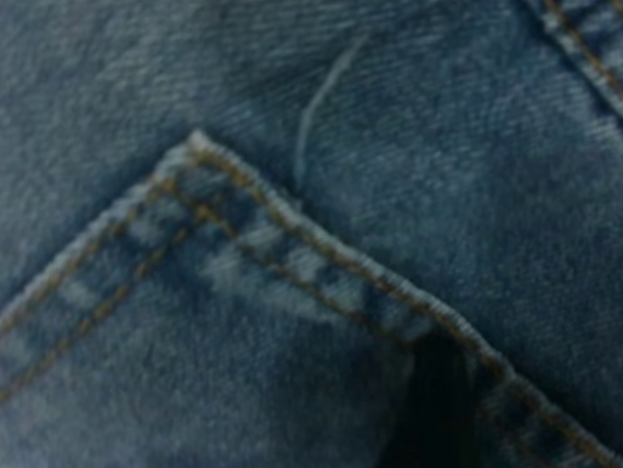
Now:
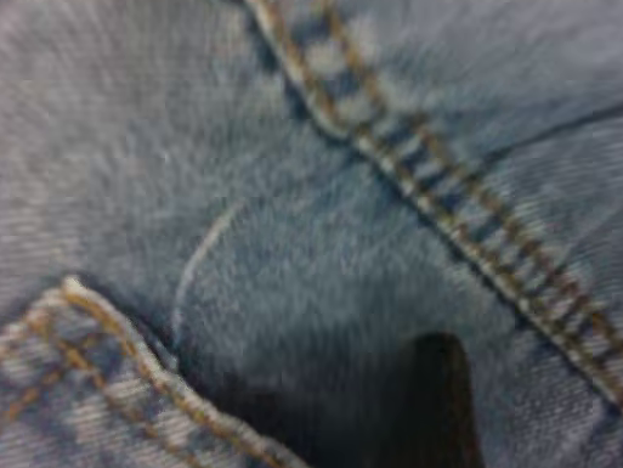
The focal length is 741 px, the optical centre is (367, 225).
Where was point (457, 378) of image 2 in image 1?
on the gripper
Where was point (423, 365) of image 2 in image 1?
on the gripper
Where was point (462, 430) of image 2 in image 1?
on the gripper
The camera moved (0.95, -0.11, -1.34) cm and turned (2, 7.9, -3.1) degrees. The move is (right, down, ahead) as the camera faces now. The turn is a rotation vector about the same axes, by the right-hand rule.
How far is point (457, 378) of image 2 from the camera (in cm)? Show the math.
Match in image 1: it moves with the camera, so can't triangulate
Depth ≈ 10.9 cm
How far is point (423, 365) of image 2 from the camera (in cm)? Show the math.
Match in image 1: it moves with the camera, so can't triangulate
Depth ≈ 11.5 cm
